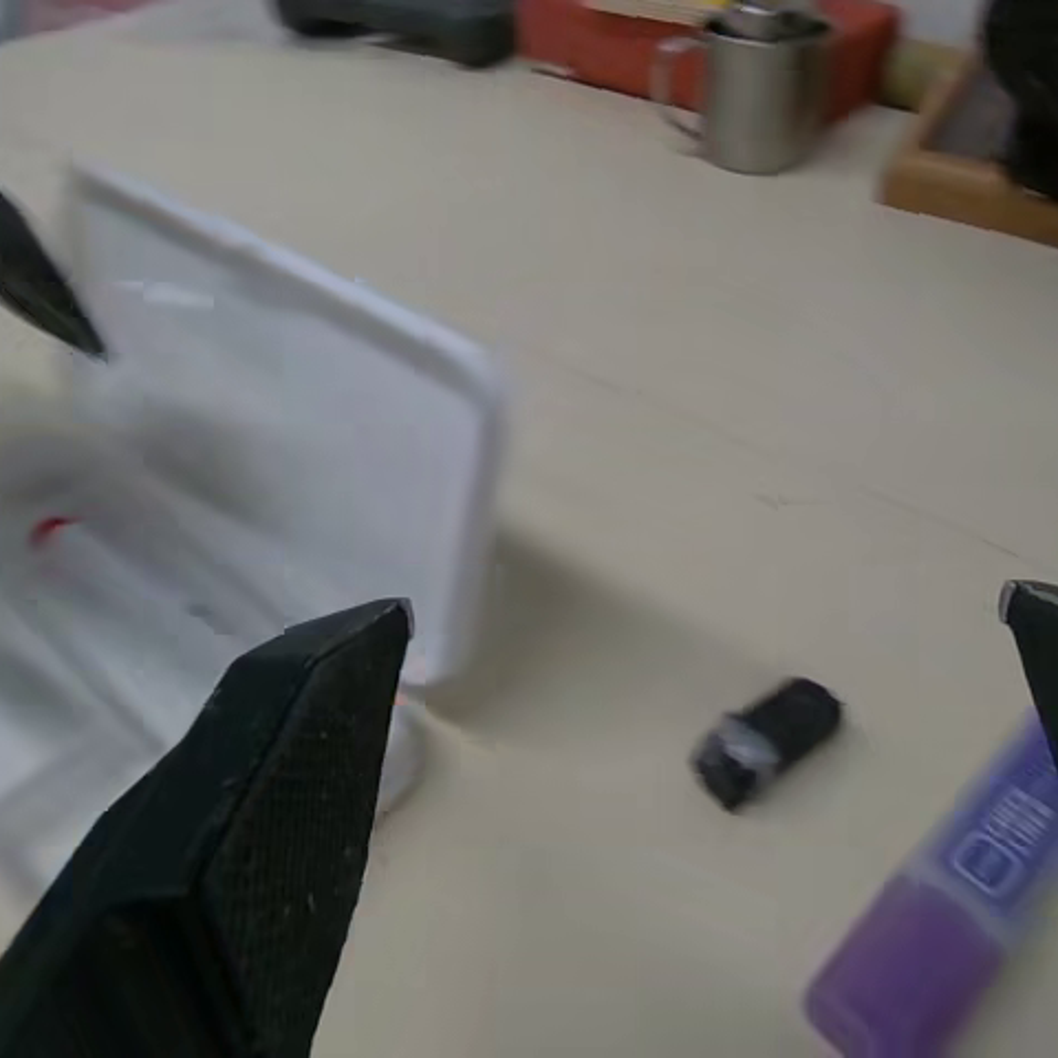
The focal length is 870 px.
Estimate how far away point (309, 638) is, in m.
0.083
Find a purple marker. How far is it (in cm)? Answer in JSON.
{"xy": [951, 904], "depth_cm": 18.8}
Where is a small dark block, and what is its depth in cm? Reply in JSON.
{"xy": [768, 743], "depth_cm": 21.8}
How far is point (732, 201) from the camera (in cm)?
47.0
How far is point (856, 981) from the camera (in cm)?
17.9
